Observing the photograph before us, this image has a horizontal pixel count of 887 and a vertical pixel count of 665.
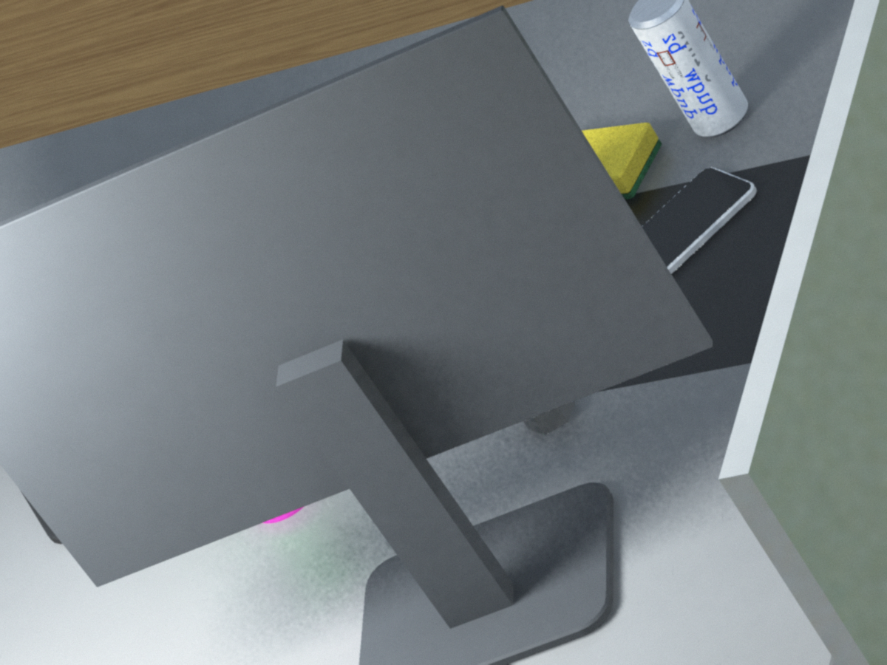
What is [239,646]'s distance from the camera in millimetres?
3014

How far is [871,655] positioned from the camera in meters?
2.29

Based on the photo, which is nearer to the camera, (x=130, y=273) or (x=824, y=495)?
(x=824, y=495)

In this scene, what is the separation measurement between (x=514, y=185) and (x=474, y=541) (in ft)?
1.07

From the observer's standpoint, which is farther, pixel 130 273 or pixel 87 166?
pixel 87 166

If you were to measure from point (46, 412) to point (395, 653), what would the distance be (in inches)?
13.26

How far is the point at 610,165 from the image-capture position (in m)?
3.21

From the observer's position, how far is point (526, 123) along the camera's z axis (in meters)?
2.61

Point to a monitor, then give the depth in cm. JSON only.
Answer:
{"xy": [342, 339], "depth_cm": 273.5}

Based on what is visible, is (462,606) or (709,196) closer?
(462,606)

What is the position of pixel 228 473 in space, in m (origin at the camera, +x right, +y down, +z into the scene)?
(-0.163, 0.107, 2.820)

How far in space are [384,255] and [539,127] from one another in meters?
0.16

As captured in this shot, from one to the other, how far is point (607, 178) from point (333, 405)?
0.28 metres

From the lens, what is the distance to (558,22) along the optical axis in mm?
3496

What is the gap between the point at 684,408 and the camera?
294.9cm

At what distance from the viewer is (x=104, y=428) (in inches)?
110.12

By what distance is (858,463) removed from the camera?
7.650ft

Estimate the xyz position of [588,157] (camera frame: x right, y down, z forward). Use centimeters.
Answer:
(10.3, -12.4, 262.5)
